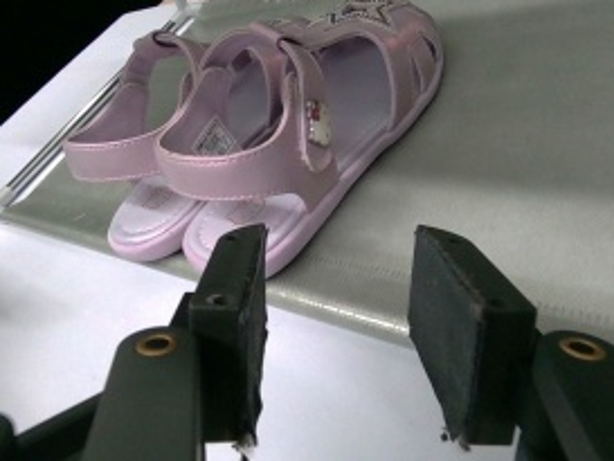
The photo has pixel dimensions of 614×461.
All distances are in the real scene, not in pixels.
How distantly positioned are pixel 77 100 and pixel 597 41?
0.420 metres

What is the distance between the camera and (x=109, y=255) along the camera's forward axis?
0.267 meters

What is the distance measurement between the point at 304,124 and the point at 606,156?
0.347 feet

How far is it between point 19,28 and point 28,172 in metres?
0.559

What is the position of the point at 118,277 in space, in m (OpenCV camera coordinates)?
(-0.099, 0.025, 0.252)

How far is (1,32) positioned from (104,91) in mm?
519

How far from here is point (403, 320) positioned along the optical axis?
16.1 centimetres

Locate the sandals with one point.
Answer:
(266,138)

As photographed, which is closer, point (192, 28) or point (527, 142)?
point (527, 142)

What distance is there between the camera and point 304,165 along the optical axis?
0.172m

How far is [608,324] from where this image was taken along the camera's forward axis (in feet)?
0.453

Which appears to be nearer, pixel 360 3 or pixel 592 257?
pixel 592 257

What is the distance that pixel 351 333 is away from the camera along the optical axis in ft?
0.570

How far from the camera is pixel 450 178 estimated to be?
0.196m

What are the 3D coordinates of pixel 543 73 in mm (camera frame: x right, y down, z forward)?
(101, -68, 212)

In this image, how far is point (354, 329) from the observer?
173 millimetres

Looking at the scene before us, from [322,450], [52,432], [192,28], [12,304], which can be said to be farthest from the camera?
[192,28]

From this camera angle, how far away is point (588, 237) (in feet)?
0.514
